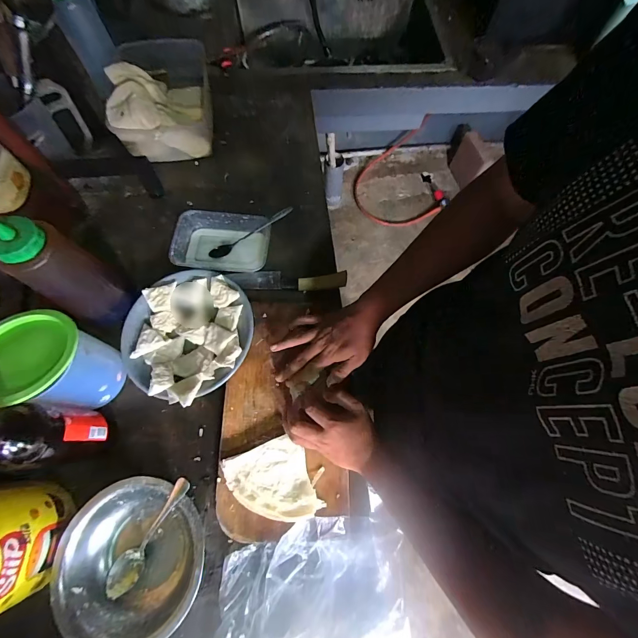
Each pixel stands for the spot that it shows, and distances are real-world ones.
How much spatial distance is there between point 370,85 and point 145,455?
946mm

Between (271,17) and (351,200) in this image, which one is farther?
(351,200)

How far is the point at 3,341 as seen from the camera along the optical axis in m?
0.415

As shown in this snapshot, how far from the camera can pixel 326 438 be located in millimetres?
449

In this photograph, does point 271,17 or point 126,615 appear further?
point 271,17

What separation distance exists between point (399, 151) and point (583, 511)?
1.912m

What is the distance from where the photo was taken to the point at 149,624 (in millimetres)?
412

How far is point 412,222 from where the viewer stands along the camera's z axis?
5.391ft

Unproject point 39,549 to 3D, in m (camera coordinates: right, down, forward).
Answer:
(-0.342, 0.282, 0.412)

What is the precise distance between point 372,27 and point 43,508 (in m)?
1.474

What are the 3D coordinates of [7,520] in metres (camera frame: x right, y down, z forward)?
(-0.352, 0.227, 0.381)

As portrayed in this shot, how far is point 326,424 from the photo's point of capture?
1.456ft

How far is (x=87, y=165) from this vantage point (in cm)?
59.7

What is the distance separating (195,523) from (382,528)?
24.8 centimetres

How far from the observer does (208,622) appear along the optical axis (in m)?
0.439

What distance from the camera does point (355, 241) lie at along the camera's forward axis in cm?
161.9

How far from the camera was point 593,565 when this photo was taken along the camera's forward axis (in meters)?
0.178

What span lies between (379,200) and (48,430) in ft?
5.314

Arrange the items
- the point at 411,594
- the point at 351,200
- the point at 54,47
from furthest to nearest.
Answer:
the point at 351,200 > the point at 411,594 > the point at 54,47

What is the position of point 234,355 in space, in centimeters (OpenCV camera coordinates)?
(-13.3, 5.7, 51.5)

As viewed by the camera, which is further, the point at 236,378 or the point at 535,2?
the point at 535,2

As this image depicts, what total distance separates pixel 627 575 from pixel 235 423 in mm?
446

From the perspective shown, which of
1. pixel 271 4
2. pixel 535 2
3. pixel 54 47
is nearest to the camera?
pixel 54 47
